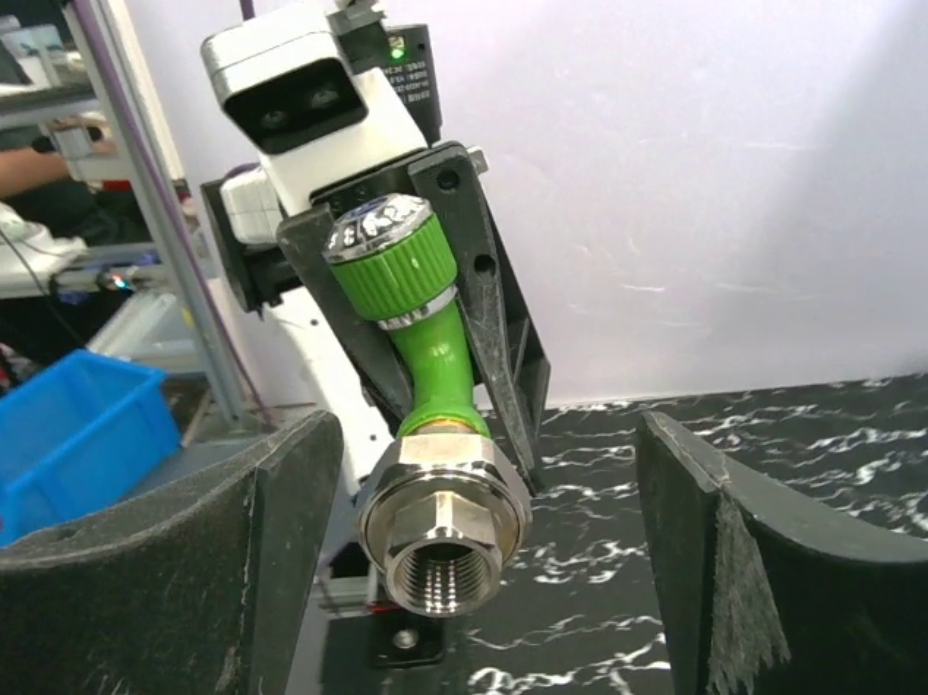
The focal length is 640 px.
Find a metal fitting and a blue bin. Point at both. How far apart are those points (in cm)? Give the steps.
Metal fitting: at (445, 493), depth ≈ 14.2 cm
Blue bin: at (95, 430), depth ≈ 69.9 cm
Difference across the image ≈ 45.7 cm
Depth difference = 69.9 - 14.2 = 55.7 cm
Total distance = sqrt(difference across the image^2 + depth difference^2) = sqrt(45.7^2 + 55.7^2) = 72.0 cm
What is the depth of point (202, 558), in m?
0.084
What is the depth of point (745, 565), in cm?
8.0
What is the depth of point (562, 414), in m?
0.855
